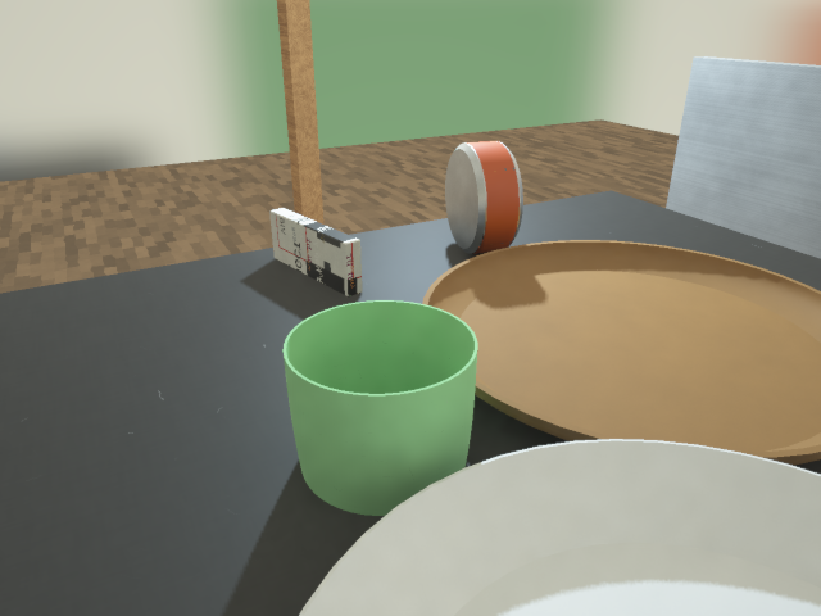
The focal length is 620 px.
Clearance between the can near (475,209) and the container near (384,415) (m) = 0.186
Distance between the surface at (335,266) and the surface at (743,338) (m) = 0.256
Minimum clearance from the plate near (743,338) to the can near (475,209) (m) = 0.014
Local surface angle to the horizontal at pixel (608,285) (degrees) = 0
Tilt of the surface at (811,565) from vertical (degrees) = 55
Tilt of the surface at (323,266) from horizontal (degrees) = 90
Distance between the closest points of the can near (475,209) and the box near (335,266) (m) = 0.094
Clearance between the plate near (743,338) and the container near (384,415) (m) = 0.010
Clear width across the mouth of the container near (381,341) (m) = 0.075
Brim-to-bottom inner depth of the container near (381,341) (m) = 0.055
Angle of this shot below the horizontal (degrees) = 26
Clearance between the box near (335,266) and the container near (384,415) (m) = 0.130
